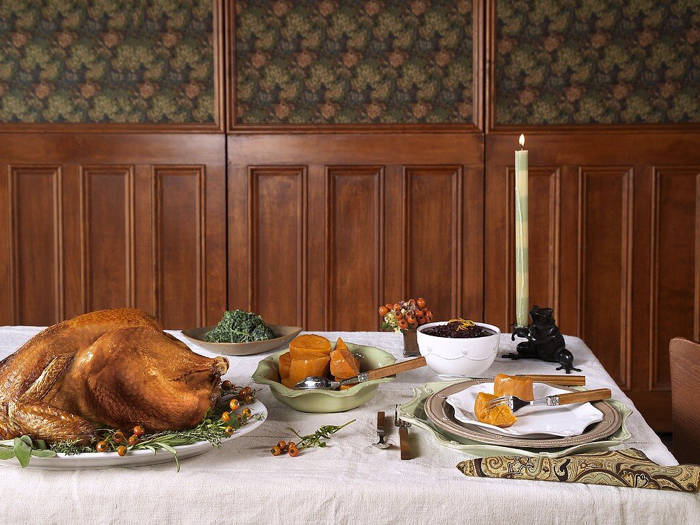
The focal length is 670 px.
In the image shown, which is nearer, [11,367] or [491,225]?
[11,367]

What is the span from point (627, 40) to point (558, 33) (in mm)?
306

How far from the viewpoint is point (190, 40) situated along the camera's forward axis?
9.95 feet

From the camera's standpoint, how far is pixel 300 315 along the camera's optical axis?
123 inches

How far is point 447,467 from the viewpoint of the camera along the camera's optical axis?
86cm

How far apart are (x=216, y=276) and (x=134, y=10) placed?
4.12 ft

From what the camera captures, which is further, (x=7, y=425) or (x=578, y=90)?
(x=578, y=90)

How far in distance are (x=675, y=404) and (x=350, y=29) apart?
2.26 meters

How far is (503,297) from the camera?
307 centimetres

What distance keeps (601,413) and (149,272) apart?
2549mm

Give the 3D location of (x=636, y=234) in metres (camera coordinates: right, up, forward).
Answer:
(1.31, 0.13, 3.04)

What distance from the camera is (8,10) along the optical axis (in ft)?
10.0

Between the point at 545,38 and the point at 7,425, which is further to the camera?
the point at 545,38

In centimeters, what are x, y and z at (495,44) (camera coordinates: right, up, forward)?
(65, 97, 298)

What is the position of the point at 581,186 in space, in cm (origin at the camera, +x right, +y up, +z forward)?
(104, 34, 302)

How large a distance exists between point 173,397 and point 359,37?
97.2 inches

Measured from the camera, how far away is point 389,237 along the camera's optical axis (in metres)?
3.08

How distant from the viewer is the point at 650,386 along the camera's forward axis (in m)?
3.09

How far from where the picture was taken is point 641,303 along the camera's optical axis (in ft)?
10.1

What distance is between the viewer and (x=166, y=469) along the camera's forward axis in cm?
85

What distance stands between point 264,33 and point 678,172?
1971mm
